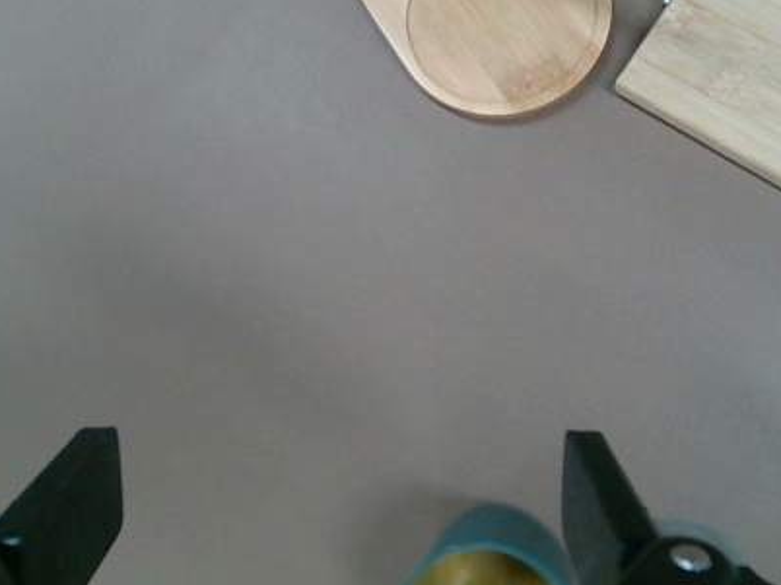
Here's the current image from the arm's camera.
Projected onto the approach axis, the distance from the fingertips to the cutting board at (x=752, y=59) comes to 11.0 in.
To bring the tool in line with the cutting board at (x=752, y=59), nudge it right.
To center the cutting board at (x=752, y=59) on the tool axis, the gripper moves 8.7 in right and 4.5 in up.
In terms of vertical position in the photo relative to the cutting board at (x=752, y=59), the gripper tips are further down.
